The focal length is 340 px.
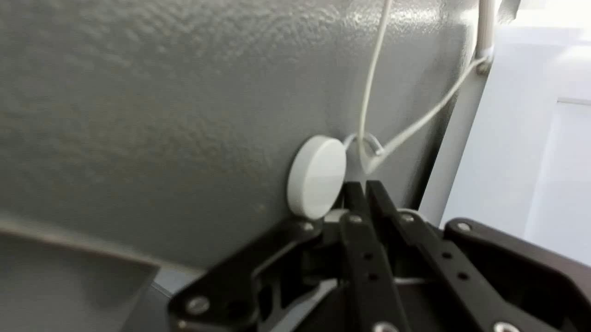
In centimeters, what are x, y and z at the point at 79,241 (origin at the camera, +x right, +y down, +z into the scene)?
(-4.5, 1.5, 7.0)

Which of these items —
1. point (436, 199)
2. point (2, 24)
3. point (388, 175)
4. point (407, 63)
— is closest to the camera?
point (2, 24)

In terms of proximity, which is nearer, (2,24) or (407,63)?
(2,24)

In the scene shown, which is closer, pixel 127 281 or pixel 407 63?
pixel 127 281

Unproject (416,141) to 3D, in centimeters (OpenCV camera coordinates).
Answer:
(9.5, -2.1, 27.2)

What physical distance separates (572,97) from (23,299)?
14.38 inches

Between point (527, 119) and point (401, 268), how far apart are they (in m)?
0.25

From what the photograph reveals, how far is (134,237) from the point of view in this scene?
7.9 centimetres

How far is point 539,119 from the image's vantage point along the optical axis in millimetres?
286

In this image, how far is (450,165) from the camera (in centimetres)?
30.8

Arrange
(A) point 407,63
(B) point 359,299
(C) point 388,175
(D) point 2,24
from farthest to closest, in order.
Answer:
1. (C) point 388,175
2. (A) point 407,63
3. (B) point 359,299
4. (D) point 2,24

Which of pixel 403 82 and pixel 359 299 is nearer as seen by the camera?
pixel 359 299

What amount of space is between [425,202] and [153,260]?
26.3 cm

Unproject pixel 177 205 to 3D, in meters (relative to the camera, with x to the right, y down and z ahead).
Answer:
(-0.031, 0.010, 0.087)

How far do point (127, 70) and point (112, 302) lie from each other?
0.06m

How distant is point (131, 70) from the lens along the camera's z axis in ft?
0.22

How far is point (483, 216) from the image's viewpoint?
272 mm

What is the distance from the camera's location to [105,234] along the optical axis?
0.07 meters

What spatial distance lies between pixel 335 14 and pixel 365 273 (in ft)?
0.30

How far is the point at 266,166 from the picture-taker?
0.377 feet

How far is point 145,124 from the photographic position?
2.89 inches

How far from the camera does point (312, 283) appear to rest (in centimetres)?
12.4

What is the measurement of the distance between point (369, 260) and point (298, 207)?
0.145 feet
